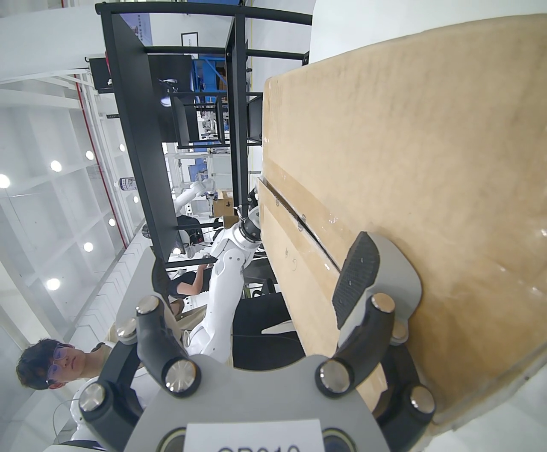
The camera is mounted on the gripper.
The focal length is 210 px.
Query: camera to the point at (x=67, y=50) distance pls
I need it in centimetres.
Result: Roughly 254.5 centimeters.
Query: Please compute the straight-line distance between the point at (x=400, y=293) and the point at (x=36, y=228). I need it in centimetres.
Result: Roughly 552.2 centimeters.
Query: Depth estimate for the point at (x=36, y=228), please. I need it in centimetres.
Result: Roughly 356.0 centimeters.
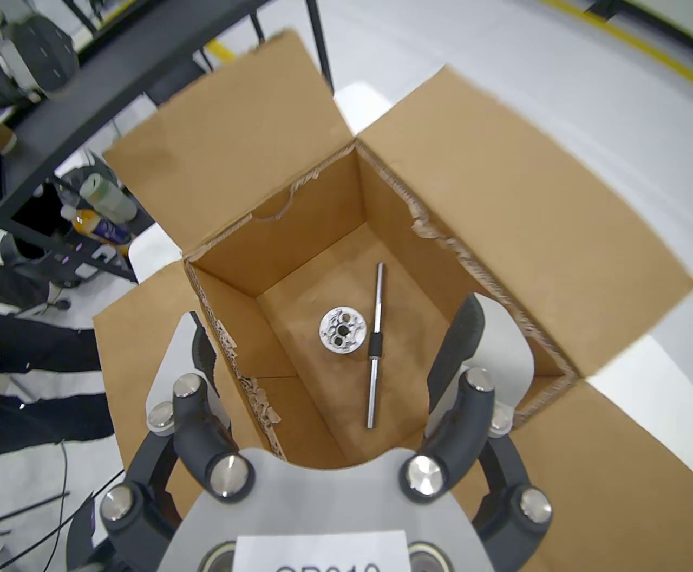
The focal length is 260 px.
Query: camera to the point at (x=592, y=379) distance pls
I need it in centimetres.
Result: Roughly 30.7 centimeters.
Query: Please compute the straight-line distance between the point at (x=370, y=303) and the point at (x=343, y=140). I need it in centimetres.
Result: Roughly 21.9 centimeters.
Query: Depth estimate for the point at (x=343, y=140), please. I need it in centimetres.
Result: Roughly 29.2 centimeters.
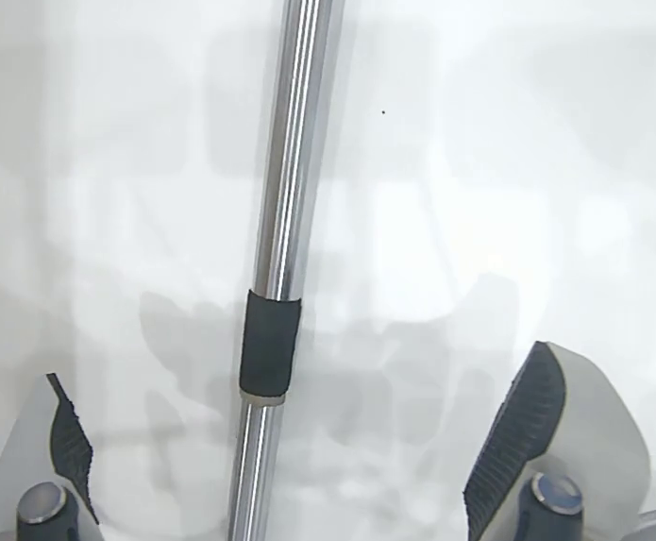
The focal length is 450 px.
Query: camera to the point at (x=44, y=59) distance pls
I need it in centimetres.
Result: Roughly 16.1 centimeters.
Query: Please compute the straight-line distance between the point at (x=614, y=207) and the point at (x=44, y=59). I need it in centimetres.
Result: Roughly 19.2 centimeters.
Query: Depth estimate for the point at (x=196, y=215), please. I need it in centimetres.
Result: Roughly 16.0 centimeters.
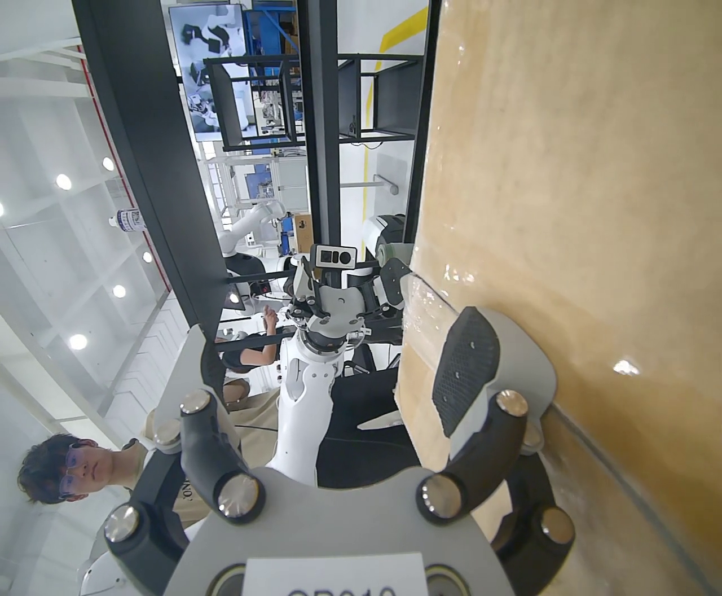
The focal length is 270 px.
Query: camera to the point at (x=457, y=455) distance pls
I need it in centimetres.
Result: Roughly 6.4 centimeters.
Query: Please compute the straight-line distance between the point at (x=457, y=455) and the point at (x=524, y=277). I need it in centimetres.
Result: Roughly 5.6 centimeters.
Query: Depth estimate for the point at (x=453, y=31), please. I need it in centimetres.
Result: Roughly 8.8 centimeters.
